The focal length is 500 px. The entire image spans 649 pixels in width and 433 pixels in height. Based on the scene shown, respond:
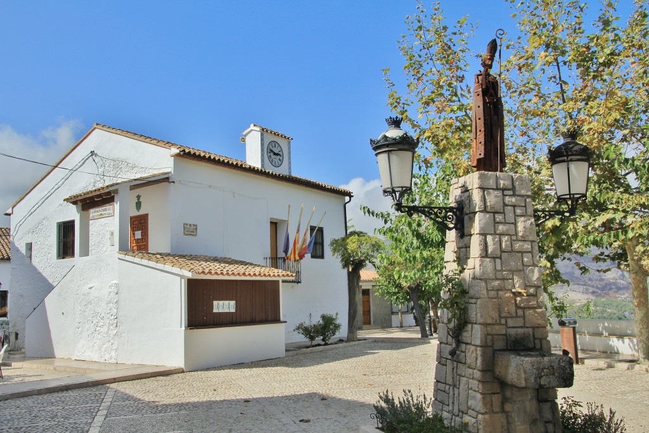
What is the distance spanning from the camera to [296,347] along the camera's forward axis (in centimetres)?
1556

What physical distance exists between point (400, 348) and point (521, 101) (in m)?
8.52

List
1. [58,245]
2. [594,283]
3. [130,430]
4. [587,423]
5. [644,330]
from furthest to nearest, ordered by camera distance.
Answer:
[594,283] → [58,245] → [644,330] → [130,430] → [587,423]

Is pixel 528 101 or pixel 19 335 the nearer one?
pixel 528 101

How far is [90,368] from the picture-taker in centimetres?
1202

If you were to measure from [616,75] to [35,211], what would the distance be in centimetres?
1853

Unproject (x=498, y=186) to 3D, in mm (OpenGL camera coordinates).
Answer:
(1792, 307, -5109)

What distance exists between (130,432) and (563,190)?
6.15m

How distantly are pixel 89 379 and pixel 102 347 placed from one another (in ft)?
11.6

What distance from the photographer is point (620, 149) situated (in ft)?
31.7

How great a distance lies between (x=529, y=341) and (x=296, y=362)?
8695 millimetres

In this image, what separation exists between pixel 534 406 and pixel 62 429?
5896 mm

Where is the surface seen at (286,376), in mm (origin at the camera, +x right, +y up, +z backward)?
(-828, -3451, -10719)

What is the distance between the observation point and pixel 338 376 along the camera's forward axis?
10.6m

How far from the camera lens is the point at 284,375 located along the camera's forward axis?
35.4 feet

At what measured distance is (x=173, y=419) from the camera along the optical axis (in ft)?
23.2

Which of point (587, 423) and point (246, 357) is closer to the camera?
point (587, 423)

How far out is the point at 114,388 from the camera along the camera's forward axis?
31.0ft

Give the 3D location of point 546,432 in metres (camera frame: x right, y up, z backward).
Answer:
(2.11, -2.04, -4.71)

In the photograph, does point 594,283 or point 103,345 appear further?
point 594,283

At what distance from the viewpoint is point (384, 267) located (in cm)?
1778

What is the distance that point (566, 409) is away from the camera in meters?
5.26

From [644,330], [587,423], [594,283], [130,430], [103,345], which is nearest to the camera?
[587,423]
